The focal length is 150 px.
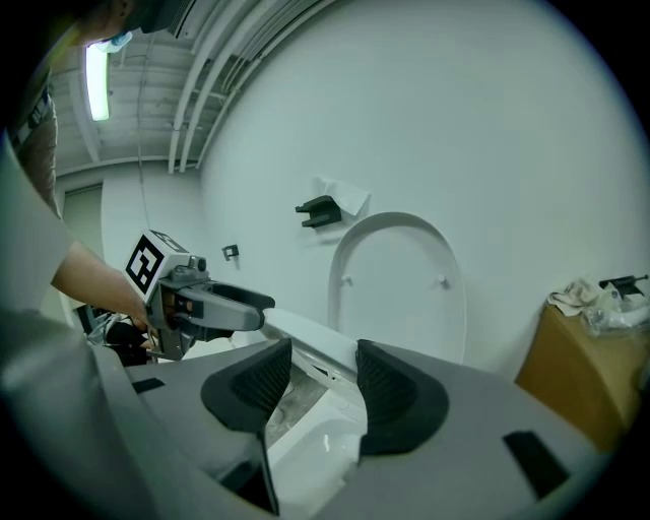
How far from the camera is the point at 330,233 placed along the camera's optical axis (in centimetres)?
67.7

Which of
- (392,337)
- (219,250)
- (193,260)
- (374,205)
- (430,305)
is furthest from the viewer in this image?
(219,250)

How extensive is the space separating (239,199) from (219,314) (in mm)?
1327

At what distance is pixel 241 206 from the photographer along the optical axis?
1145 millimetres

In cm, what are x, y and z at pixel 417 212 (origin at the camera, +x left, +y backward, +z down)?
(-30.5, -44.9, -16.1)

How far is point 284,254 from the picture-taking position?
35.60 inches

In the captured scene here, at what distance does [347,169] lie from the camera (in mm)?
561

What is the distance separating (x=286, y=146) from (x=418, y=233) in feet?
2.716

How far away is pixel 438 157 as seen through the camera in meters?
0.365

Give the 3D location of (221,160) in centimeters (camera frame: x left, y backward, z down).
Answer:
(111.7, -128.9, -108.3)

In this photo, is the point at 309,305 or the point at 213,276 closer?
the point at 309,305

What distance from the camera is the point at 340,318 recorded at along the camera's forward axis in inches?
19.37

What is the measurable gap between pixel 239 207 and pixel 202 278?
1236mm

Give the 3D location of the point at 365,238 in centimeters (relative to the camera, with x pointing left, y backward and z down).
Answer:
(-11.0, -41.7, -6.5)

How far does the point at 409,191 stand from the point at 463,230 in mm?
213

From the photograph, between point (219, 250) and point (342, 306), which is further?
point (219, 250)

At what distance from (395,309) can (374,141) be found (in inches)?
22.84

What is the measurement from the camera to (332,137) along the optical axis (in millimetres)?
563

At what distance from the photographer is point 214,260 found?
1.901 meters

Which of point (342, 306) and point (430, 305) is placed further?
point (342, 306)

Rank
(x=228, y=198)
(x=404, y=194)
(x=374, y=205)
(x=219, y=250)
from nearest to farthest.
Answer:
(x=404, y=194)
(x=374, y=205)
(x=228, y=198)
(x=219, y=250)

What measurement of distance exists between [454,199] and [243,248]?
4.679ft

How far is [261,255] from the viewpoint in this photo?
1.074 meters
